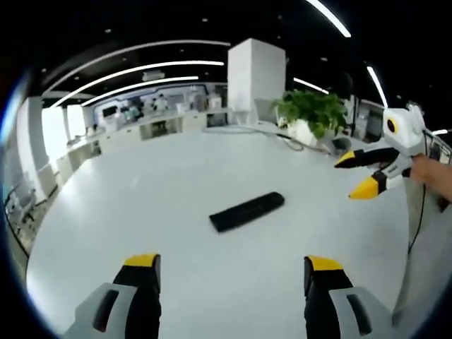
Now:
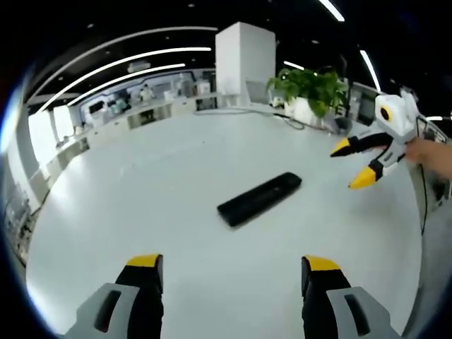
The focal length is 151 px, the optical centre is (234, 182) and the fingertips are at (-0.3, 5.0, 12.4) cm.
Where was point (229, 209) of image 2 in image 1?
[218, 219]
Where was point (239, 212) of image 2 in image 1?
[227, 222]
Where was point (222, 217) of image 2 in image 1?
[213, 225]
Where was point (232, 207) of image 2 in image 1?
[221, 217]
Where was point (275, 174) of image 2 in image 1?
[264, 193]
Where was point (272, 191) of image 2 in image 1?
[256, 208]
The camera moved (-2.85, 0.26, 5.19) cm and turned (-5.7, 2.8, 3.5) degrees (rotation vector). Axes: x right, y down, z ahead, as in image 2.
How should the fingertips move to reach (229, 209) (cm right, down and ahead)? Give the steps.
Match in image 1: (218, 219)
Lens distortion: too large to triangulate
Depth by eye ≈ 19.8 cm
Right of the camera = (x - centre x) × depth / focal length = (229 - 234) × 19.8 / 151 = -0.7 cm
Down from the camera = (y - centre y) × depth / focal length = (209 - 182) × 19.8 / 151 = 3.5 cm
From the fingertips = (right, down, depth) - fingertips = (-0.7, 3.5, 19.8) - (-0.3, 5.0, 12.4) = (-0.4, -1.5, 7.4) cm
Between the fingers? no
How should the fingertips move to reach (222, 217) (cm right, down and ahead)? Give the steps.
Match in image 1: (213, 225)
Lens distortion: too large to triangulate
Depth by eye ≈ 19.2 cm
Right of the camera = (x - centre x) × depth / focal length = (222 - 234) × 19.2 / 151 = -1.5 cm
Down from the camera = (y - centre y) × depth / focal length = (217 - 182) × 19.2 / 151 = 4.5 cm
From the fingertips = (right, down, depth) - fingertips = (-1.5, 4.5, 19.2) - (-0.3, 5.0, 12.4) = (-1.2, -0.5, 6.8) cm
Between the fingers? no
